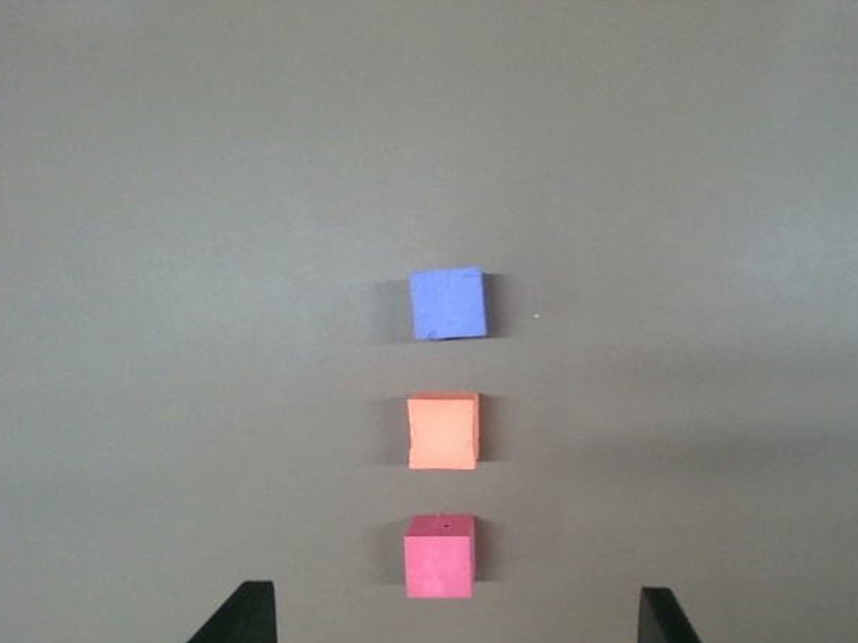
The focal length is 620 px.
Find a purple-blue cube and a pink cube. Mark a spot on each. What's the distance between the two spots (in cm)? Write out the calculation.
Purple-blue cube: pixel (448, 298), depth ~ 53.1 cm
Pink cube: pixel (440, 540), depth ~ 55.9 cm
Difference across the image ~ 21.5 cm
Depth difference = 55.9 - 53.1 = 2.8 cm
Total distance = sqrt(difference across the image**2 + depth difference**2) = sqrt(21.5**2 + 2.8**2) = 21.7 cm
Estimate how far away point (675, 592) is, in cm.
62.0
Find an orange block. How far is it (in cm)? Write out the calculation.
Pixel: (444, 417)
Opposite edges: (443, 393), (443, 468)
Apparent span = 468 - 393 = 75 px
True span ~ 6.6 cm
Distance from the camera = focal length * true span / apparent span = 620 * 6.6 / 75 = 54.6 cm
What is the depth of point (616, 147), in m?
0.571
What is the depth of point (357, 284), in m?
0.591
